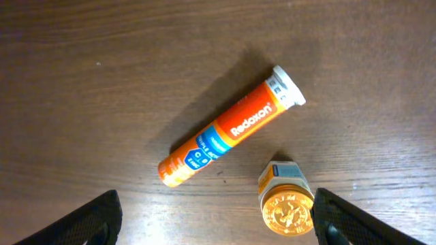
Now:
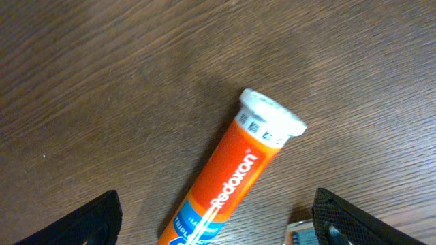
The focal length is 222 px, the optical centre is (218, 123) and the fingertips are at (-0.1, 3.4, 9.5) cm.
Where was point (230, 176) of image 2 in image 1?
[250, 116]
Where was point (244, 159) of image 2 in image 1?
[263, 108]
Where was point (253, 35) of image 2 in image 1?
[293, 32]
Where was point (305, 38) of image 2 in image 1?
[324, 46]
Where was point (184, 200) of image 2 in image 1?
[209, 125]
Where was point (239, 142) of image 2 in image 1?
[264, 96]
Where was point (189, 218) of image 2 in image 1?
[210, 137]
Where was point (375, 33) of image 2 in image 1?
[364, 59]
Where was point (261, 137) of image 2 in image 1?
[279, 97]
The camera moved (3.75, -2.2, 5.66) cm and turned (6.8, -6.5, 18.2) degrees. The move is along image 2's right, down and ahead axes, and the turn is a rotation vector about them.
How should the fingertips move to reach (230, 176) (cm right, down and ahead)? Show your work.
Same point in image 1: (250, 116)
Lens distortion: small
Corrected for the turn = (250, 116) rotated by (-6.8, 6.5, -18.2) degrees = (276, 128)
Disparity in y = 128 - 176 = -48 px
Pixels from centre = 128 - 123 = 5 px
Depth = (focal length * move down - pixels from centre * move ahead) / disparity = (222 * (-2.2) - 5 * 5.66) / (-48) = (-488.4 - 28.3) / (-48) = -516.7 / (-48) = 10.8 cm
Right of the camera = (x - centre x) * depth / focal length = (230 - 218) * 10.8 / 222 = 0.6 cm
Down from the camera = (y - centre y) * depth / focal length = (176 - 123) * 10.8 / 222 = 2.6 cm
Offset = (right, down, depth) - fingertips = (0.6, 2.6, 10.8) - (-0.1, 3.4, 9.5) = (0.7, -0.8, 1.3) cm
Would closing now pinch that exact spot? maybe
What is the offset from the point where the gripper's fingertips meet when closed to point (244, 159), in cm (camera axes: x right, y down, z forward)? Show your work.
Same point in image 1: (263, 108)
Lens distortion: small
Corrected for the turn = (263, 108) rotated by (-6.8, 6.5, -18.2) degrees = (286, 116)
Disparity in y = 116 - 159 = -43 px
Pixels from centre = 116 - 123 = -7 px
Depth = (focal length * move down - pixels from centre * move ahead) / disparity = (222 * (-2.2) - (-7) * 5.66) / (-43) = (-488.4 - (-39.62)) / (-43) = -448.78 / (-43) = 10.4 cm
Right of the camera = (x - centre x) * depth / focal length = (244 - 218) * 10.4 / 222 = 1.2 cm
Down from the camera = (y - centre y) * depth / focal length = (159 - 123) * 10.4 / 222 = 1.7 cm
Offset = (right, down, depth) - fingertips = (1.2, 1.7, 10.4) - (-0.1, 3.4, 9.5) = (1.3, -1.7, 0.9) cm
Would closing now pinch that exact spot? no
